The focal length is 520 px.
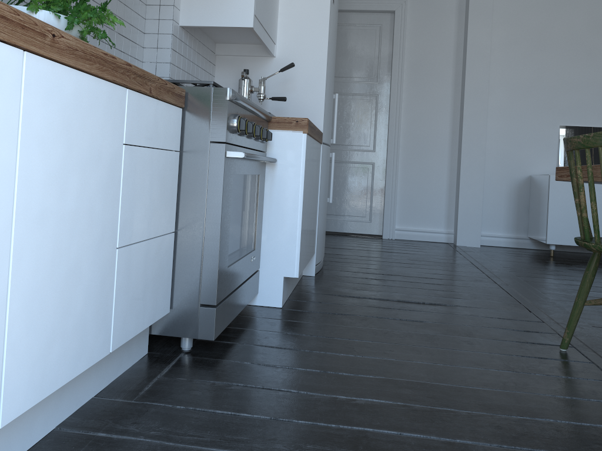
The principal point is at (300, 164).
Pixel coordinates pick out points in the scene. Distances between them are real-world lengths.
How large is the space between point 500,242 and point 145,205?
446 cm

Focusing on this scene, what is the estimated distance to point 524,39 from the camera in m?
5.19

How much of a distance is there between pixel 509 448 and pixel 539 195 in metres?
4.03

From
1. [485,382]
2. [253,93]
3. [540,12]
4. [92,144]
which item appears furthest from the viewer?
[540,12]

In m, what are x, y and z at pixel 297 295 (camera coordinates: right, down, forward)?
(-0.02, 0.67, 2.65)

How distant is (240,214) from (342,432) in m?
0.92

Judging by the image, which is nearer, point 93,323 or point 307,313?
point 93,323

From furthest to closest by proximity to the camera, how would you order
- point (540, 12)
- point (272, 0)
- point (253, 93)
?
point (540, 12) > point (253, 93) > point (272, 0)

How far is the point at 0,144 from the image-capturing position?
2.87 ft

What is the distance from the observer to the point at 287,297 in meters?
2.53

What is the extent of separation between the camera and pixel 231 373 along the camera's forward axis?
1.58m

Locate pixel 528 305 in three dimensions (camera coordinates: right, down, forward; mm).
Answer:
(1188, 739, 2707)

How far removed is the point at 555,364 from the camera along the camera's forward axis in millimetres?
1829

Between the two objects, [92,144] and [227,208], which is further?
[227,208]

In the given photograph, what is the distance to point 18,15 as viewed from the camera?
2.92 ft

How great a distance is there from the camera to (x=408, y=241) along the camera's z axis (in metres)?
5.20

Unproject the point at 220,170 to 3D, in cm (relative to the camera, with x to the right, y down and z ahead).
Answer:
(-27, 2, 170)

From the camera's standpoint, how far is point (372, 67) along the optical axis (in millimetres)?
5431

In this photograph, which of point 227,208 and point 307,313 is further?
point 307,313

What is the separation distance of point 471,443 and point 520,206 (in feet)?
14.1

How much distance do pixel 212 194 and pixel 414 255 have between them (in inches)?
115

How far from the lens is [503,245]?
5151 mm

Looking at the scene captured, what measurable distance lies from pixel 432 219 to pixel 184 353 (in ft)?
12.9
